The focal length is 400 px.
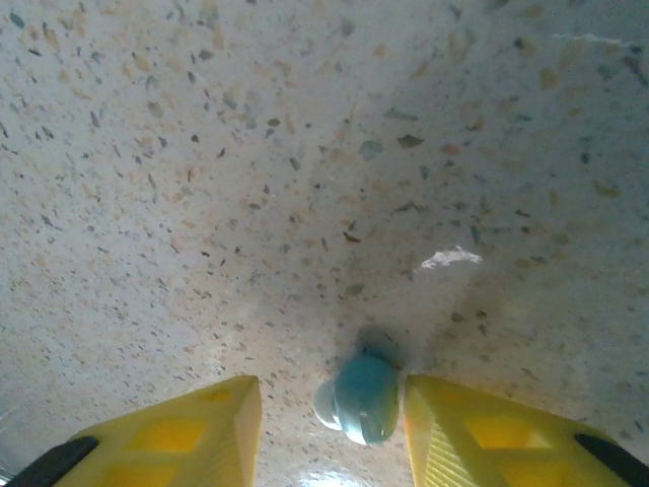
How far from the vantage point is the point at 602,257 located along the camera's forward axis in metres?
0.06

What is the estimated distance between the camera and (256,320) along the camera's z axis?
0.339 ft

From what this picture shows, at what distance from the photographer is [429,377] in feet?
0.28

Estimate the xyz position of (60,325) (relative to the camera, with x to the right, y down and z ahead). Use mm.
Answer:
(-110, 32, 162)

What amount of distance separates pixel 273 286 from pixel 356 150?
4.1cm

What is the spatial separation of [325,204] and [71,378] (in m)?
0.19

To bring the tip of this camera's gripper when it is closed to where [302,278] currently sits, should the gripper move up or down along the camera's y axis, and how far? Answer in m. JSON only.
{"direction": "up", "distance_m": 0.028}

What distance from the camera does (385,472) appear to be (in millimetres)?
121

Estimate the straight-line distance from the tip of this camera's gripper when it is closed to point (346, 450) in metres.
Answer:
0.04

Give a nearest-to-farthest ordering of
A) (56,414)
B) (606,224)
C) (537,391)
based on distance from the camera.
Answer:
(606,224), (537,391), (56,414)

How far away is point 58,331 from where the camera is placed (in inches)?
6.57

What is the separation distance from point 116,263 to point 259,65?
0.265ft

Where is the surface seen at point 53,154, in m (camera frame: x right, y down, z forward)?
(-0.069, -0.023, 0.099)

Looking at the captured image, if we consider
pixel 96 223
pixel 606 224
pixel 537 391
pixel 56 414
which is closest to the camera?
pixel 606 224

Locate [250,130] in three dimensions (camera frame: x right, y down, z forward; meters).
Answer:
(-0.013, -0.021, 0.071)

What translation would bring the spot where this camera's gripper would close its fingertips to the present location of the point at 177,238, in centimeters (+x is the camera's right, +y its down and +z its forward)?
(-3.8, -3.7, 0.5)

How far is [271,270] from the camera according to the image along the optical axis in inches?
3.55

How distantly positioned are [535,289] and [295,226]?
45 mm

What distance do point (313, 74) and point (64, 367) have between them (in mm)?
200

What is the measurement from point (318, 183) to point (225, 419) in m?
0.04

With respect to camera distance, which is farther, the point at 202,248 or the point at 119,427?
the point at 202,248

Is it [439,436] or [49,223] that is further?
[49,223]

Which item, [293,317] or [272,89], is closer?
[272,89]

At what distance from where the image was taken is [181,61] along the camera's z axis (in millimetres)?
69

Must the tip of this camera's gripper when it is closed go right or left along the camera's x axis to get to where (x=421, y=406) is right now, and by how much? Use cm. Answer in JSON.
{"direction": "right", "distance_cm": 1.7}

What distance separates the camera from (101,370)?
0.17 meters

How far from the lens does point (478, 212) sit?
6.3 cm
